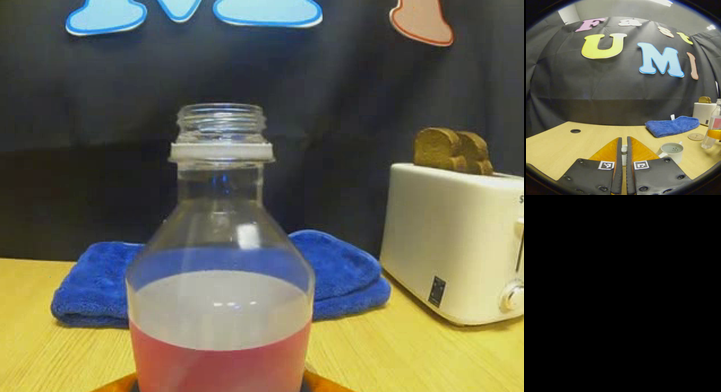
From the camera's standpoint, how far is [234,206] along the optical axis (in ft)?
0.325

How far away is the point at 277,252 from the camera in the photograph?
9.8 cm

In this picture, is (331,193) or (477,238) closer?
(477,238)

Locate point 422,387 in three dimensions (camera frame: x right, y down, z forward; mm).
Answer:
(125, 156, 211)

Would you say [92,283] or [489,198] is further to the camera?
[92,283]

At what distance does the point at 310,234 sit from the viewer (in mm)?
482

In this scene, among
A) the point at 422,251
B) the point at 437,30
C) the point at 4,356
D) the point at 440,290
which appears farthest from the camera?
the point at 437,30

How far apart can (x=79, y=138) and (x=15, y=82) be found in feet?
0.450

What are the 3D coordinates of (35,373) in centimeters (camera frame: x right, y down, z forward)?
(-16.7, 15.0, 19.8)

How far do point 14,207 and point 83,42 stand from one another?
27.8 cm

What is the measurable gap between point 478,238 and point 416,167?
14.2 cm

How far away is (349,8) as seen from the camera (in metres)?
0.471

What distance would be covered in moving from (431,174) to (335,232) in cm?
19.9

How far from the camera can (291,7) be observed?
45.1cm

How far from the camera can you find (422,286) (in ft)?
1.162

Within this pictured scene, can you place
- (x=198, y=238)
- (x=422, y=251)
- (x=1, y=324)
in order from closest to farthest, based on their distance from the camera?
(x=198, y=238) → (x=1, y=324) → (x=422, y=251)

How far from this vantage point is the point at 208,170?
97 mm

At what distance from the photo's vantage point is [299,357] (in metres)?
0.097

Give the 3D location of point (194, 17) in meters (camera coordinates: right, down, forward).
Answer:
(-0.081, -0.277, 0.424)

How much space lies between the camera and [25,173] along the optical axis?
0.409 m

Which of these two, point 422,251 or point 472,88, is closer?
point 422,251

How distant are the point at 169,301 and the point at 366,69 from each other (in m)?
0.509

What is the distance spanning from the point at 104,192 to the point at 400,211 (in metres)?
0.381
